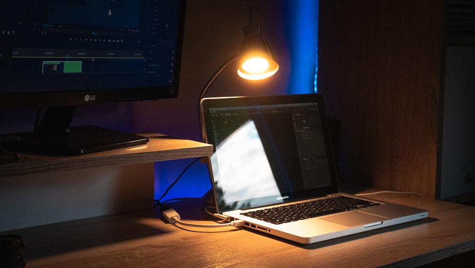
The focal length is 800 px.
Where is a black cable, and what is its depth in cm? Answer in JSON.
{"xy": [172, 185], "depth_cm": 166.0}
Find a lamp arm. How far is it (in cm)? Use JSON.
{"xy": [207, 87], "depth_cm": 156.5}
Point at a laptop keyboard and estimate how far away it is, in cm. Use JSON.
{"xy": [309, 209], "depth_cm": 150.1}
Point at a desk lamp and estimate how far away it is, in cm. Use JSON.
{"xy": [248, 62], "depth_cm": 159.6}
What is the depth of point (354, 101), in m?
1.798
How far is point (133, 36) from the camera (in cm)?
143.6
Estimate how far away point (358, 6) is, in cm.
177.4
